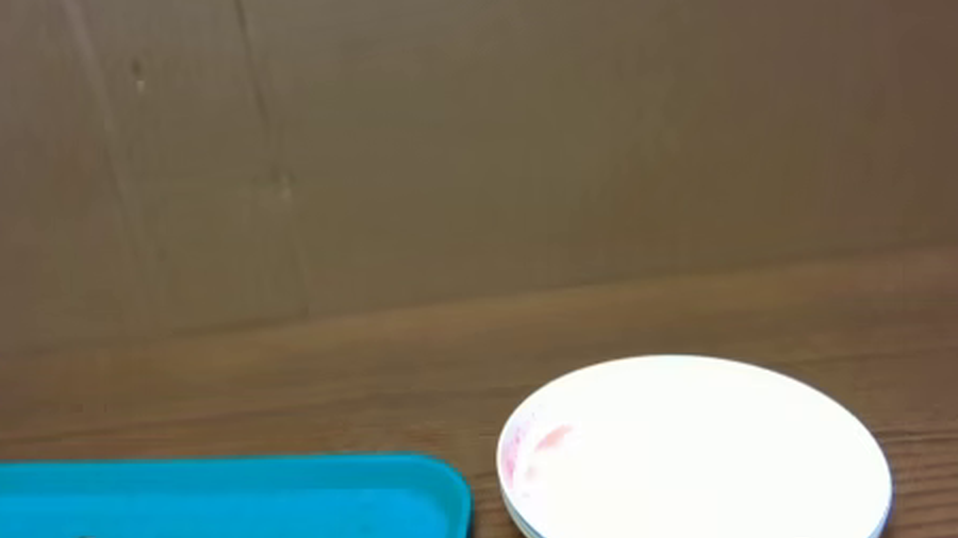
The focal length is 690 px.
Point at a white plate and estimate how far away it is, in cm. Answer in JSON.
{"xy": [684, 462], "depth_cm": 37.9}
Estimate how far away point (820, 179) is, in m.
0.57
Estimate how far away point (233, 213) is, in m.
0.61
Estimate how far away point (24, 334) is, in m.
0.68
